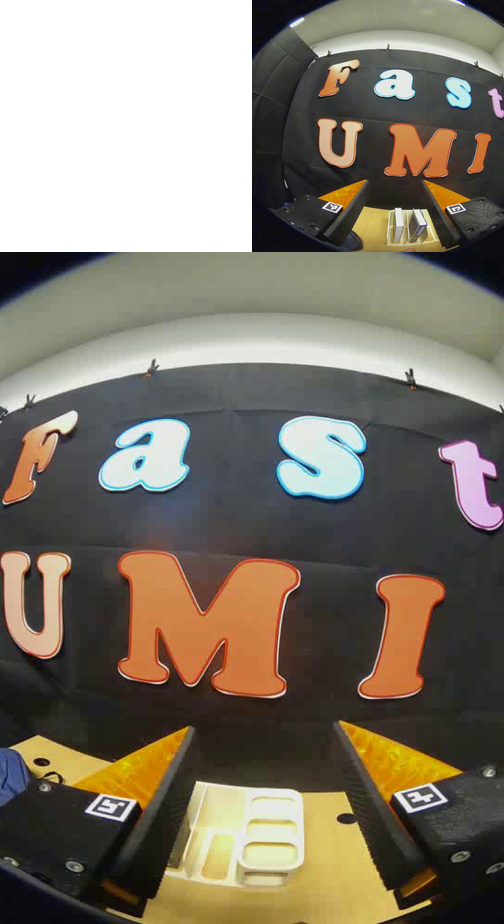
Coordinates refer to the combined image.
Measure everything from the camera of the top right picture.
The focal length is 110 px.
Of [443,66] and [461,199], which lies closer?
[461,199]

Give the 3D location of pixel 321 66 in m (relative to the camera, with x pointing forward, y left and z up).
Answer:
(0.660, 0.451, 0.509)

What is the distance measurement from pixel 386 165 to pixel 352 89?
1.712 feet

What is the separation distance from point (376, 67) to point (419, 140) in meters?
0.550

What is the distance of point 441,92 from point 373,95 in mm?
390

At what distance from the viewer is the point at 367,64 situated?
612 millimetres

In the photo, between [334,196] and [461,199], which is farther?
[334,196]

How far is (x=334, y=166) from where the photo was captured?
2.073ft

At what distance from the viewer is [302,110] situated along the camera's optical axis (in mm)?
659

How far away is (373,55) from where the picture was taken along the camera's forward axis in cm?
61.1

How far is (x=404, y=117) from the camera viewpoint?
0.567m

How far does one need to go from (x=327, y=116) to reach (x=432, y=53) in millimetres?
837

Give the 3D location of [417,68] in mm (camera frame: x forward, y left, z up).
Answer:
(571, -228, 402)

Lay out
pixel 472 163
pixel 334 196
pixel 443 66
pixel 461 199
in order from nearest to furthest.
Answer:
1. pixel 461 199
2. pixel 334 196
3. pixel 472 163
4. pixel 443 66

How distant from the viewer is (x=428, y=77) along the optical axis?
56.0cm

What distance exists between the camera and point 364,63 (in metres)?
0.615

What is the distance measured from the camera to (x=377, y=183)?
592mm
